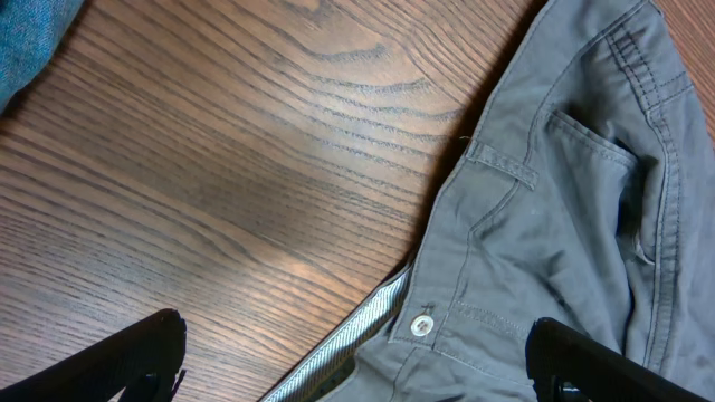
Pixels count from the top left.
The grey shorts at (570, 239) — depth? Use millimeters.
250 mm.
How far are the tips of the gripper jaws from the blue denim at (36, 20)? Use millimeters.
157 mm.
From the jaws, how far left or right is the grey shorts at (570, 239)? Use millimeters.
147 mm to the right.
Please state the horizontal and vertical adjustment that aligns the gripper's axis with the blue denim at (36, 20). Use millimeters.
116 mm to the left; 74 mm up.
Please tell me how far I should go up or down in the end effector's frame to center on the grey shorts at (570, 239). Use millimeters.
61 mm down.
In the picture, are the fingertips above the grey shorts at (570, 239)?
No.
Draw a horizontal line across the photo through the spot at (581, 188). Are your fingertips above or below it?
Below.
